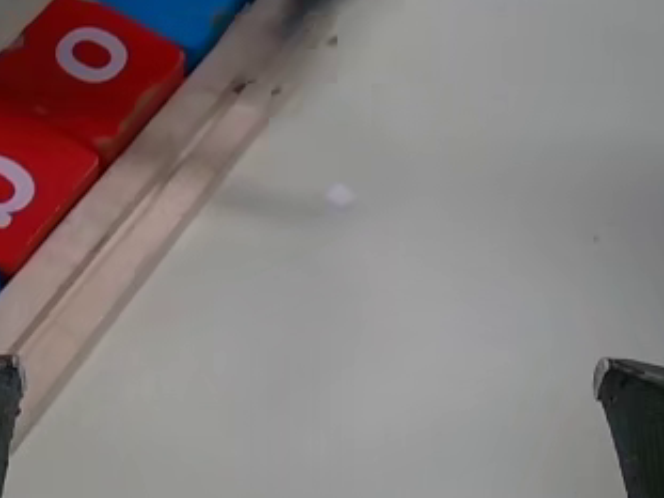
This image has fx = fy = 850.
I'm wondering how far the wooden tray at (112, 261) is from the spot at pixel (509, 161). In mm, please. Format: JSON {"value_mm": 90}
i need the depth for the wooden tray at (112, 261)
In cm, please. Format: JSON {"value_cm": 15.9}
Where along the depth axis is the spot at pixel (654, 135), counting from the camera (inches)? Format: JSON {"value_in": 8.2}
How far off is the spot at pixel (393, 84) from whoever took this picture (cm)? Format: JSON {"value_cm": 19.8}
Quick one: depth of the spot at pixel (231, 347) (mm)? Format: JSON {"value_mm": 158}
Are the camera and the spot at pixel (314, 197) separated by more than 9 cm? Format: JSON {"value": true}
